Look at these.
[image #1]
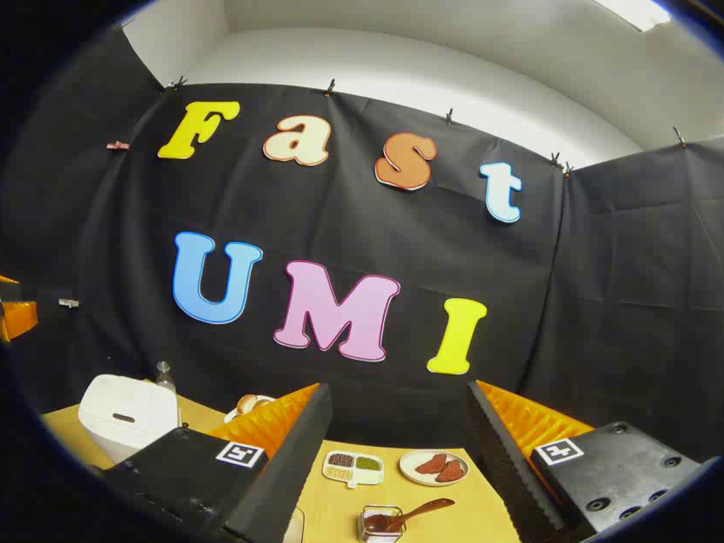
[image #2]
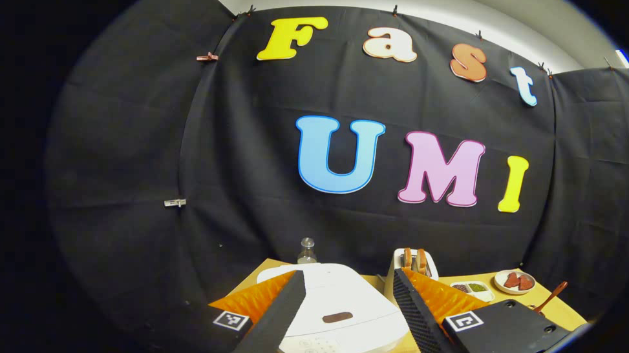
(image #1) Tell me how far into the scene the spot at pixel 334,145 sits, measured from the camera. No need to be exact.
The range from the camera to the spot at pixel 334,145 is 0.92 m.

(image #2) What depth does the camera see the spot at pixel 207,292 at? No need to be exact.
The z-distance from the camera to the spot at pixel 207,292 is 0.84 m.

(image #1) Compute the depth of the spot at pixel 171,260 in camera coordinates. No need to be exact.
Judging by eye, the spot at pixel 171,260 is 0.82 m from the camera.

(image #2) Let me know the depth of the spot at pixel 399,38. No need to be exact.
Seen from the camera, the spot at pixel 399,38 lies at a depth of 0.68 m.

